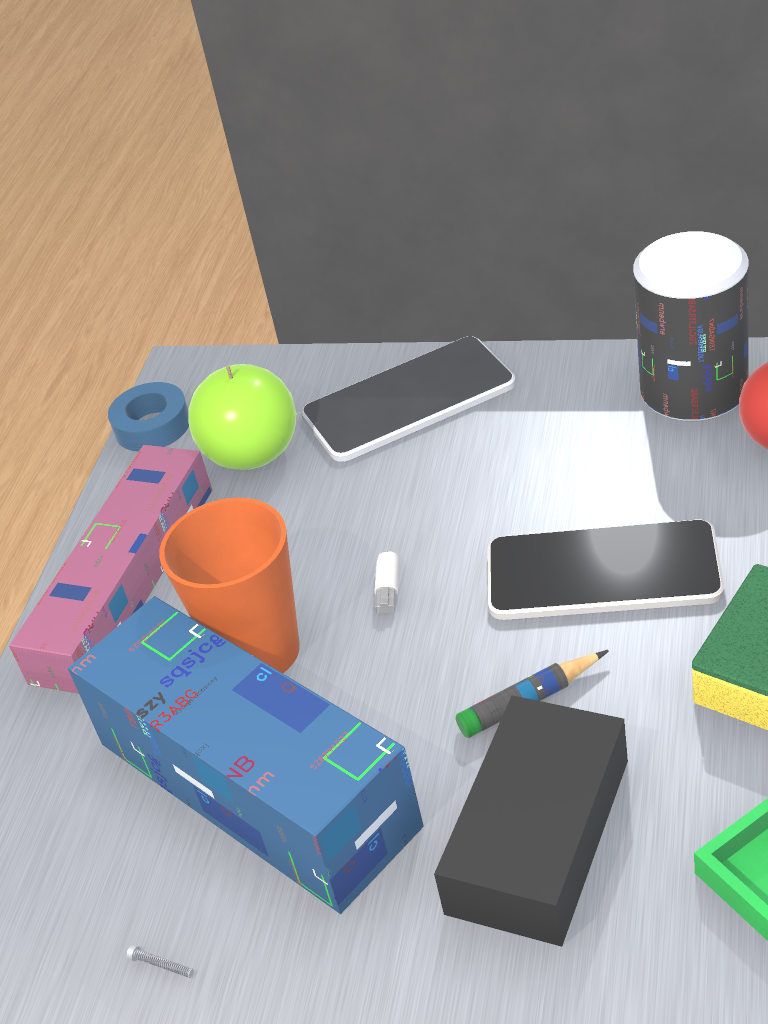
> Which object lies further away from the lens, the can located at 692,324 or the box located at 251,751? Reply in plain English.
The more distant is the can.
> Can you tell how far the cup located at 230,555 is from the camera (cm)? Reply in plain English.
The depth is 92.3 cm.
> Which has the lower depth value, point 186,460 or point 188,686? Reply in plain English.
point 188,686
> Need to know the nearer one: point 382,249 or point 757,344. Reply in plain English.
Point 757,344 is nearer the lens.
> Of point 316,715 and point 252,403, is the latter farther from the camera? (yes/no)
Yes.
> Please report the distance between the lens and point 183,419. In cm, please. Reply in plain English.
About 111.1 cm from the camera.
